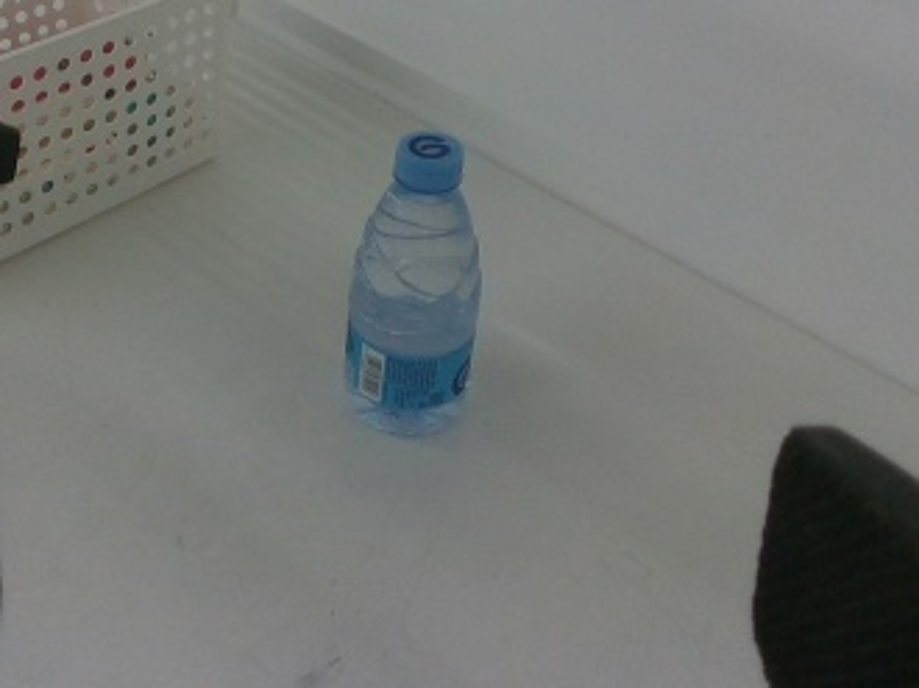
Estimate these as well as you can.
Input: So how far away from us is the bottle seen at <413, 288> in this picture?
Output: About 58.3 cm from the camera.
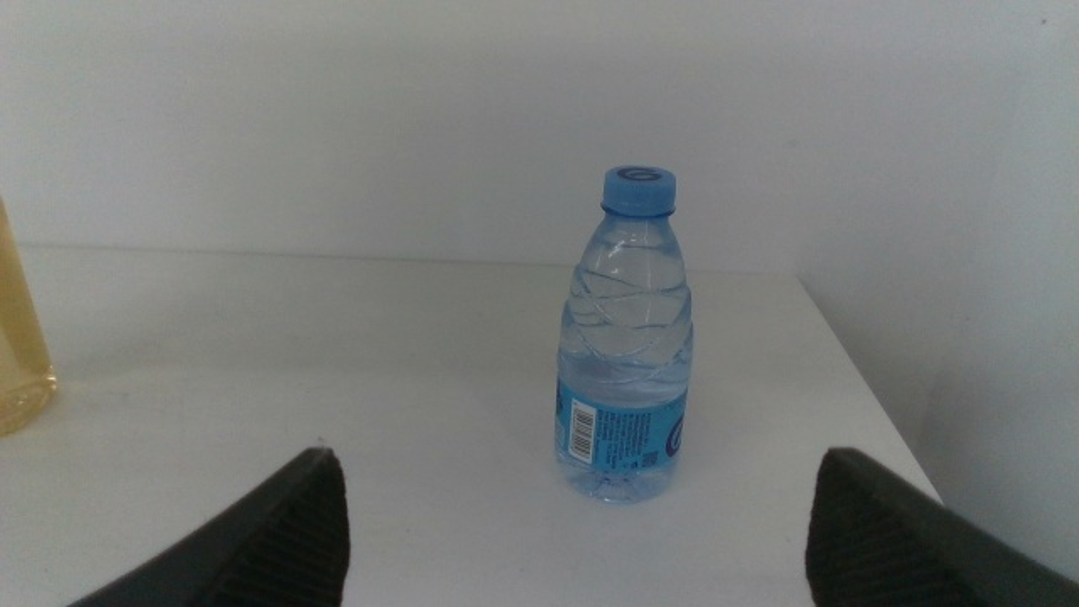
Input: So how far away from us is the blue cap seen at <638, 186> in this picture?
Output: About 32.6 cm from the camera.
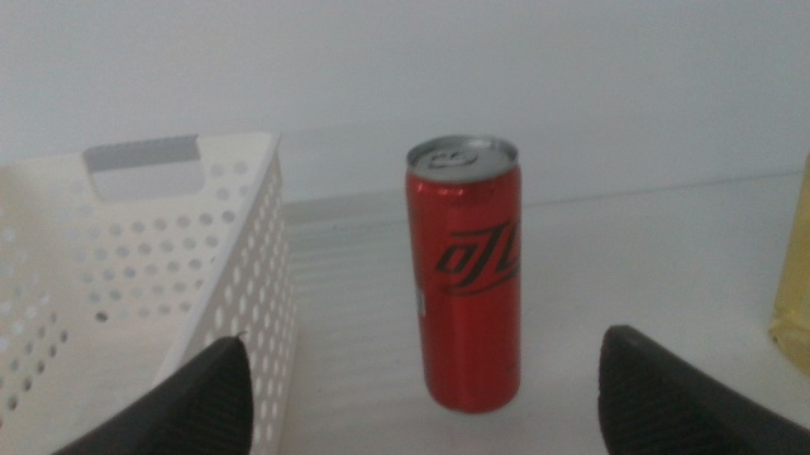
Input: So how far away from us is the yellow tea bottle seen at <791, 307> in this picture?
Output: About 32.3 cm from the camera.
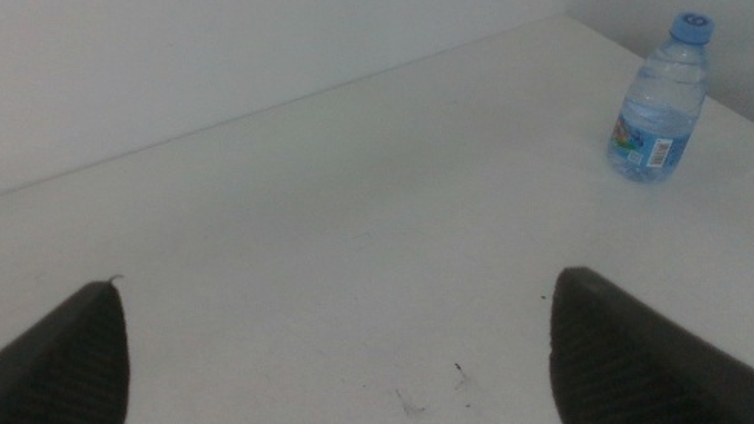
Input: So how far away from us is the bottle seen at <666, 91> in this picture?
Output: About 60.4 cm from the camera.
